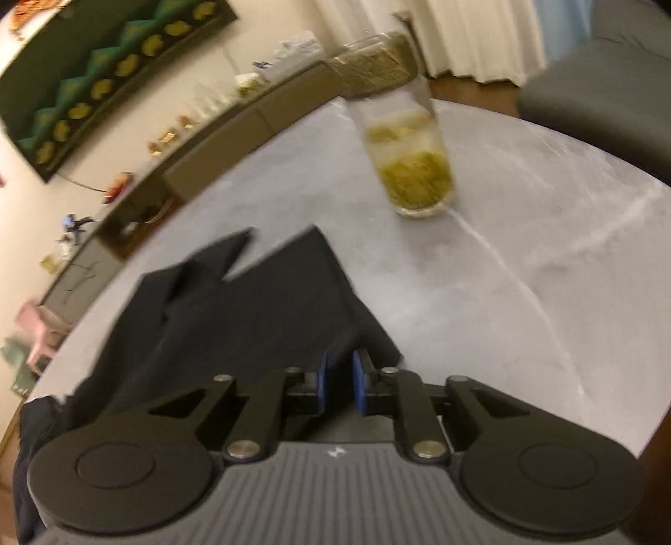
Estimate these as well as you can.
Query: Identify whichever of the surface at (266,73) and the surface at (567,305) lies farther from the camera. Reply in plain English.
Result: The surface at (266,73), it's more distant.
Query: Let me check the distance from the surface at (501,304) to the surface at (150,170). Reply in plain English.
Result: Somewhere around 167.5 centimetres.
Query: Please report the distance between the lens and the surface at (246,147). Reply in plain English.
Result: Close to 144.2 centimetres.
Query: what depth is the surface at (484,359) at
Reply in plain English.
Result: Maybe 18.9 centimetres.
